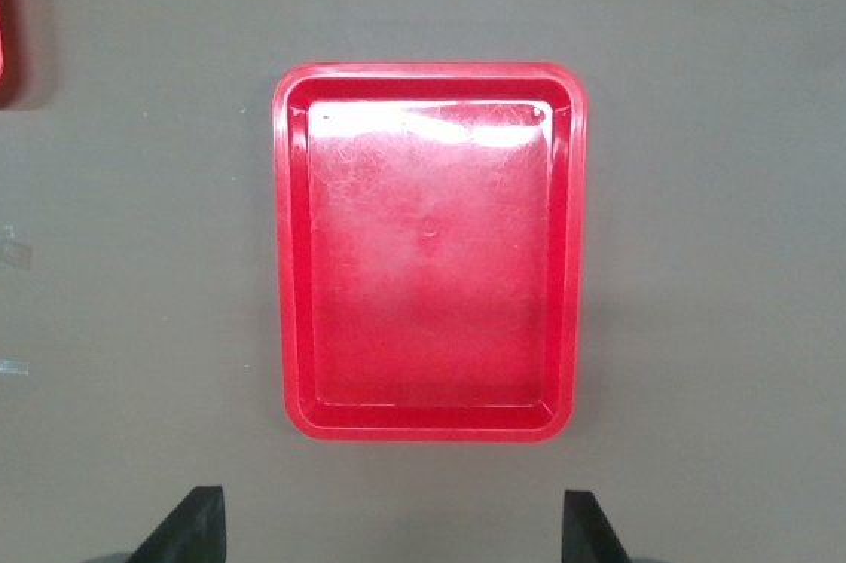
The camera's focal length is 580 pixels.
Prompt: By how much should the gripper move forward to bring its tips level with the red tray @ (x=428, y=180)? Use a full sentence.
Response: Depth-wise, along the approach, the red tray @ (x=428, y=180) lies in front of the fingers by 36.9 centimeters.

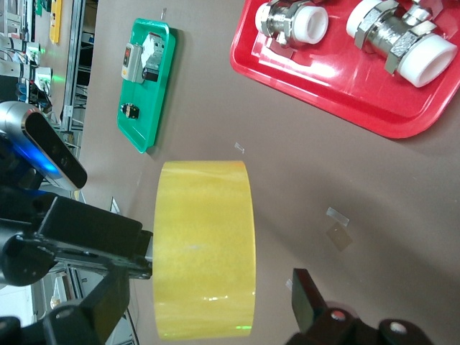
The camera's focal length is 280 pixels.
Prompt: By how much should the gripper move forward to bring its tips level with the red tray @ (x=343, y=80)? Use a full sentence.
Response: Depth-wise, along the approach, the red tray @ (x=343, y=80) lies in front of the fingers by 19.1 centimeters.

